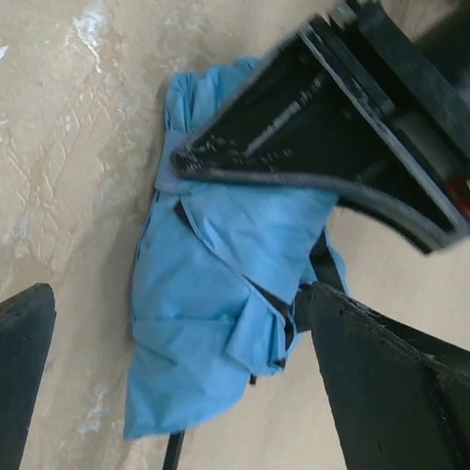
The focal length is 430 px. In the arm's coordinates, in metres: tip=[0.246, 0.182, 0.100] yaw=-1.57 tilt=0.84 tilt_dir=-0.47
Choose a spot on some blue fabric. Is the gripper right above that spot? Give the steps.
Blue fabric: pixel (208, 327)
Where the gripper would land: (106, 276)
Offset right in the image: about 0.029 m
Offset up in the image: about -0.016 m
Image right, in the arm's axes = (cos(yaw), sin(yaw)) = (cos(-1.57), sin(-1.57)) = (0.001, -1.000)
Image up, in the arm's axes = (-sin(yaw), cos(yaw)) = (1.000, 0.001)
Move = offset right * image right + offset up * image up = 0.029 * (0.001, -1.000) + (-0.016) * (1.000, 0.001) = (-0.016, -0.029) m
New position = tip + move = (0.246, 0.182) + (-0.016, -0.029) = (0.230, 0.153) m
Length of the move = sqrt((-0.016)^2 + (-0.029)^2) = 0.033 m
Lined up (within 0.02 m)? 0.033 >= 0.02, so no
